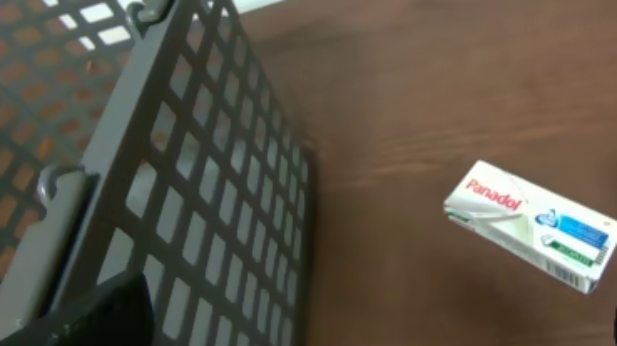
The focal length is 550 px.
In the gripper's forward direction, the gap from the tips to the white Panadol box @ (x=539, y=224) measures 24.1 cm.
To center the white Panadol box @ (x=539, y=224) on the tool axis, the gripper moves 11.0 cm to the right and 17.3 cm down.
